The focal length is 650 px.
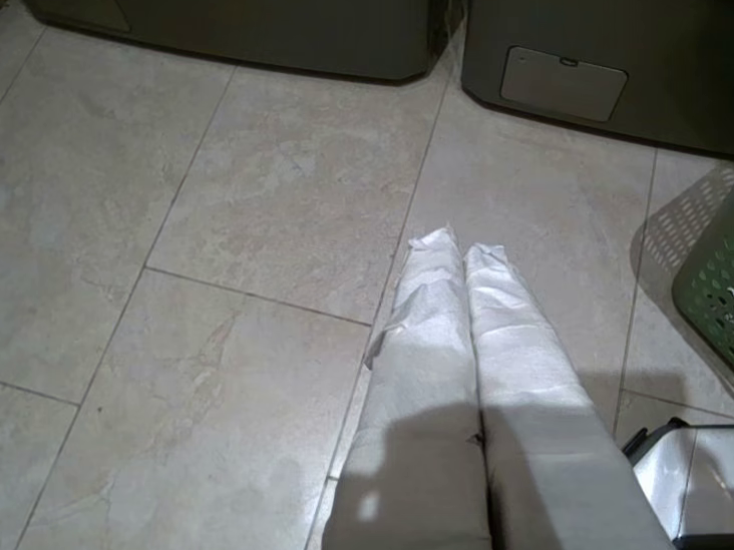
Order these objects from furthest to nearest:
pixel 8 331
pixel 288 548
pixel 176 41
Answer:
pixel 176 41 > pixel 8 331 > pixel 288 548

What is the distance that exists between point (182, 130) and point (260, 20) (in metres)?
0.21

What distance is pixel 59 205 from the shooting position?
3.242 ft

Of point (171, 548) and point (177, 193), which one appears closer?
point (171, 548)

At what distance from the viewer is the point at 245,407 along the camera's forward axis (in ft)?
2.81

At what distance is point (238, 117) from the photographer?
1.04 metres

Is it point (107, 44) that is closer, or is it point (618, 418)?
point (618, 418)

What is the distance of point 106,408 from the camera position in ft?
2.84

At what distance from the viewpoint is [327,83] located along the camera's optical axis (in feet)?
3.47

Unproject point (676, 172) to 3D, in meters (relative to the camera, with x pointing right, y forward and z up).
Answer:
(0.469, 0.962, 0.156)

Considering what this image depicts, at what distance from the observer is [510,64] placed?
0.92 m

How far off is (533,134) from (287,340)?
19.36 inches

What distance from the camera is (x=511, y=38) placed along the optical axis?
87.4cm

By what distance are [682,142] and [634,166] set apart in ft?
0.25

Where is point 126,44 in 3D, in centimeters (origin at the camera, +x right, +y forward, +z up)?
(-39.8, 110.5, 38.3)

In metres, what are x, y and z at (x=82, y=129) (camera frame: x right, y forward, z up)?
(-0.443, 1.040, 0.227)

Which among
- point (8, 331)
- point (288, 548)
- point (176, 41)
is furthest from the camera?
point (176, 41)

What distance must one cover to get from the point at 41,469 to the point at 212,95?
60.1 cm

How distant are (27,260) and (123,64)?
1.188 feet

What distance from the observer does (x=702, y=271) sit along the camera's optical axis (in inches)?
29.51

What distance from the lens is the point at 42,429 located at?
0.86m

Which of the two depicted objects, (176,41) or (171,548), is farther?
(176,41)

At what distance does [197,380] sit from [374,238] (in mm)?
313
